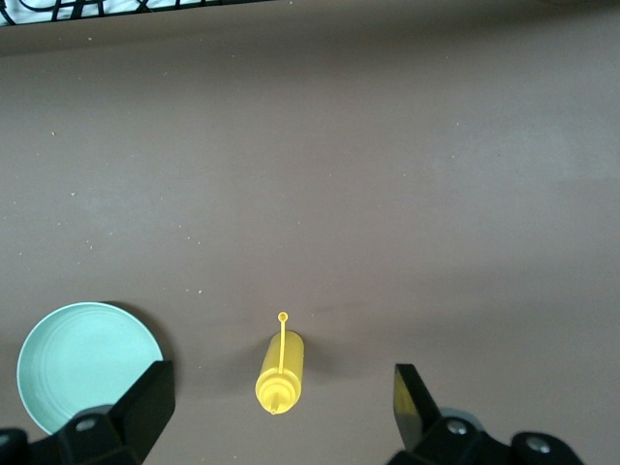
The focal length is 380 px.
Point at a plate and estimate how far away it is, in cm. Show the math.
Pixel: (84, 354)
Opposite edges: (19, 389), (146, 326)
Apparent span = √((146 - 19)² + (389 - 326)²) = 142 px
Real span ≈ 19.0 cm
Distance = focal length · real span / apparent span = 380 · 19.0 / 142 = 50.8 cm
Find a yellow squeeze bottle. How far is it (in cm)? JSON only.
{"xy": [278, 385], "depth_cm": 37.6}
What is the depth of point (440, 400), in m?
0.529
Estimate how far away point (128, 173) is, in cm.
52.0
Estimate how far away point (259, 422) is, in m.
0.530
